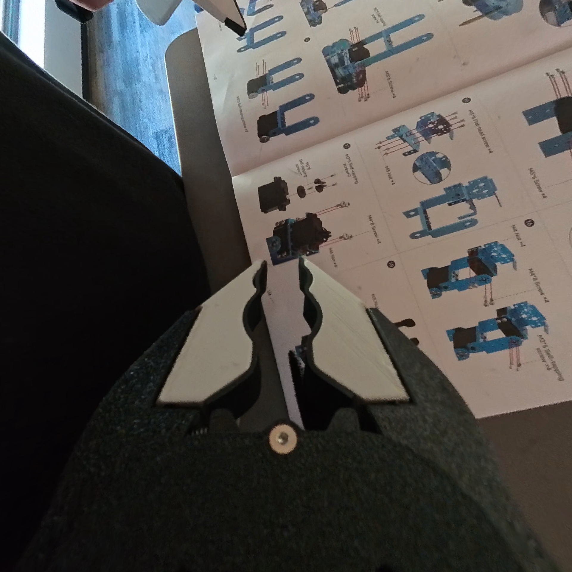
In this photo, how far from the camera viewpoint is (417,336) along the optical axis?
15.1 centimetres

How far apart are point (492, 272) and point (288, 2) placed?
0.296m

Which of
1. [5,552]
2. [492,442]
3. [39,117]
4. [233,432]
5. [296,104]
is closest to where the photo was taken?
[233,432]

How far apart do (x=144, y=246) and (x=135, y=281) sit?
2.4cm

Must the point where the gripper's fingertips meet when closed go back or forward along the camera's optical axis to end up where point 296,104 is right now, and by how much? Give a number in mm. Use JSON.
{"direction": "forward", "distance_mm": 42}

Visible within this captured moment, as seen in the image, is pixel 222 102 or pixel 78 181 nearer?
pixel 78 181

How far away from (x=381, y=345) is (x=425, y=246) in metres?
0.112

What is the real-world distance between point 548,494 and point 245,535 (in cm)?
18.0

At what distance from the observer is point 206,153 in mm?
213

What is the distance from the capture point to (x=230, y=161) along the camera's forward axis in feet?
0.659

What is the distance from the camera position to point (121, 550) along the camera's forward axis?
0.038m

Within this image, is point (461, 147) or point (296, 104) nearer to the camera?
point (461, 147)

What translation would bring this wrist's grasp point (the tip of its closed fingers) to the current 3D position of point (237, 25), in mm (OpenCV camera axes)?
(-35, -176, 24)

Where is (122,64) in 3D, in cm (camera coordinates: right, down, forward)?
(-130.9, -177.7, 192.2)

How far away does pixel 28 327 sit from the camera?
90mm

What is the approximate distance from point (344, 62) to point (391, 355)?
233 mm

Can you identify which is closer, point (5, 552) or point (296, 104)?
point (5, 552)

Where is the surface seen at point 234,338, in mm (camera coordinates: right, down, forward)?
(-17, 18, 81)

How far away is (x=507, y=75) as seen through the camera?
0.167m

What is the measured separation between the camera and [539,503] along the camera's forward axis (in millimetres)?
124

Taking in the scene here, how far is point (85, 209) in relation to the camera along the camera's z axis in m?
0.119

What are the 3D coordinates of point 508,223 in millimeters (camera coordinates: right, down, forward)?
(140, -39, 152)

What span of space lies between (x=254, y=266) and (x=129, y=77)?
8.794ft

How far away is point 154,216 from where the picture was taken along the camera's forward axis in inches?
6.33

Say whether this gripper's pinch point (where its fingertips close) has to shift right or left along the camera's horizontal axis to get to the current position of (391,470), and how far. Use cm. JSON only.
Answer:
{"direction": "right", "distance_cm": 2.1}

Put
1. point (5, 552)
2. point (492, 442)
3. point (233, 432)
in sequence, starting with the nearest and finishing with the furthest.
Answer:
point (233, 432), point (5, 552), point (492, 442)

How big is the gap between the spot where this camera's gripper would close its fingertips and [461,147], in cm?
14.5
